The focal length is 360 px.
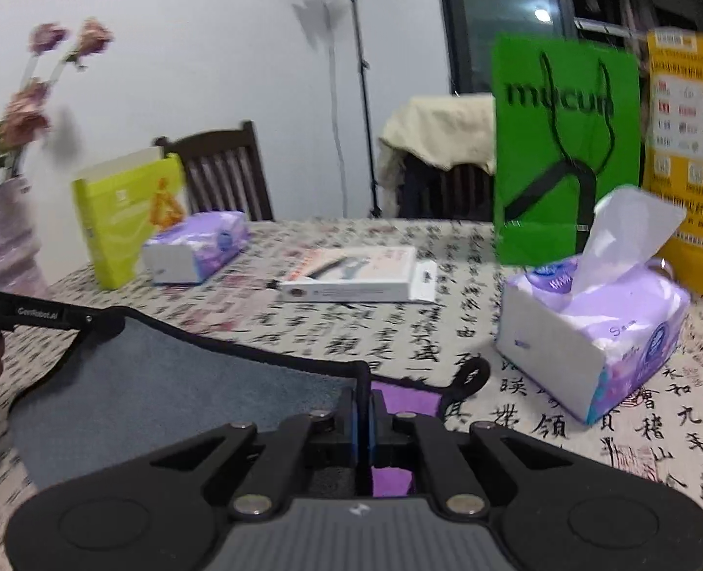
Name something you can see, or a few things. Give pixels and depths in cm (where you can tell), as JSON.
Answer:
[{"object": "green bag", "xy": [564, 146], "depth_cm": 31.9}, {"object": "open tissue pack", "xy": [593, 330], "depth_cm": 16.8}, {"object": "yellow bag", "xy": [696, 155]}]

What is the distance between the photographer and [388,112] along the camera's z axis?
1.575 m

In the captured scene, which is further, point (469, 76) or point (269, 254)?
point (469, 76)

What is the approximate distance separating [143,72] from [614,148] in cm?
103.2

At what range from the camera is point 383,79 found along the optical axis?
1513 mm

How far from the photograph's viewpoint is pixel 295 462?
6.8cm

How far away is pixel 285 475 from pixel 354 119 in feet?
5.568

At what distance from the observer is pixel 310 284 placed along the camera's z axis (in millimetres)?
357

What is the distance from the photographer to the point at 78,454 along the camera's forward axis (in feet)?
0.551

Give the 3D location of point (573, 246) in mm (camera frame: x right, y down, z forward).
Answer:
(256, -50, 363)

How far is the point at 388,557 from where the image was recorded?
41 mm

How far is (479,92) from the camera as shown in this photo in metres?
1.604

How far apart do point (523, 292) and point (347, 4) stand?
1.725 m

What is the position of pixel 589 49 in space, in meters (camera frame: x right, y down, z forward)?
(0.248, -0.260, 0.261)

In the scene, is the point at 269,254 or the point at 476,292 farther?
the point at 269,254

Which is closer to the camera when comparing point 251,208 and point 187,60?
point 187,60

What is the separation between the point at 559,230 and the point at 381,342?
251 millimetres

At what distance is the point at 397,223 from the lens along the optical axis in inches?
23.09
